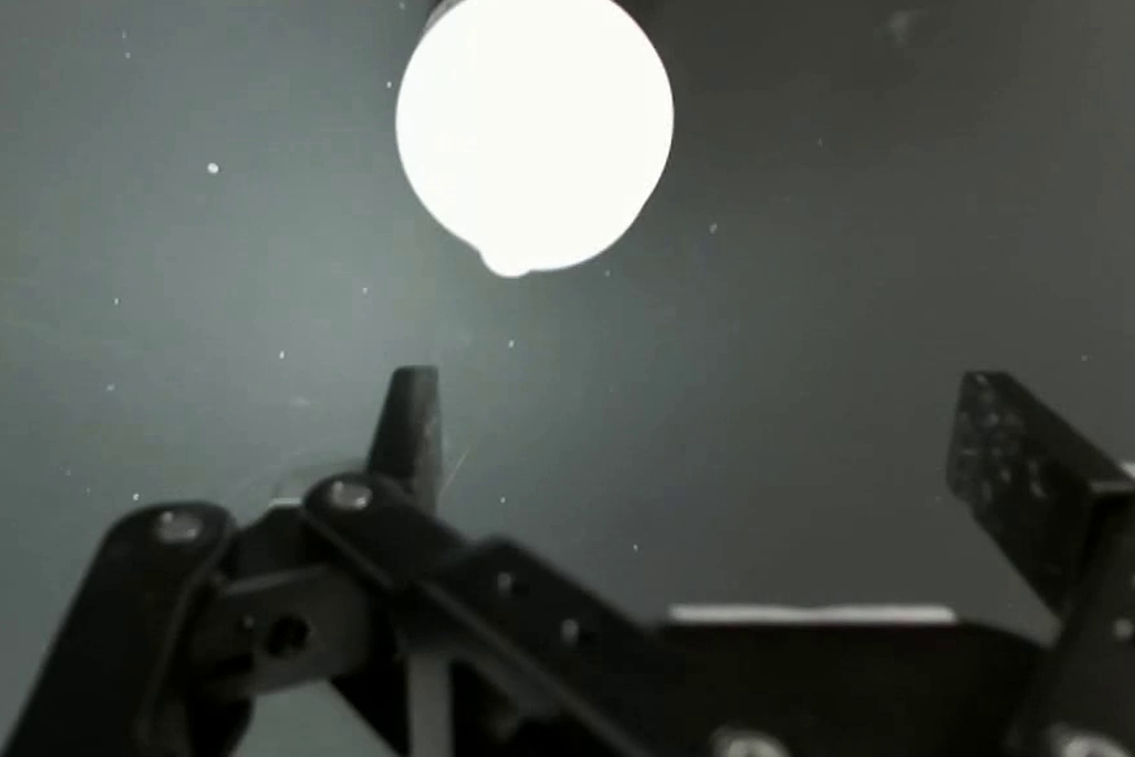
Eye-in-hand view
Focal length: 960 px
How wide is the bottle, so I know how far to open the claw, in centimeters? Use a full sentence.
The estimated width of the bottle is 5.6 centimeters.
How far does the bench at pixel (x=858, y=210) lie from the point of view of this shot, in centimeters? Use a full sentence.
The camera sees the bench at a depth of 28.1 centimeters.
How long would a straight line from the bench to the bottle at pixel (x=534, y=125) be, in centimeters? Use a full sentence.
A straight line from the bench to the bottle would be 13.4 centimeters long.
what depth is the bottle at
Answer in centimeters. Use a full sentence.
From the viewpoint of this photo, the bottle is 18.8 centimeters away.
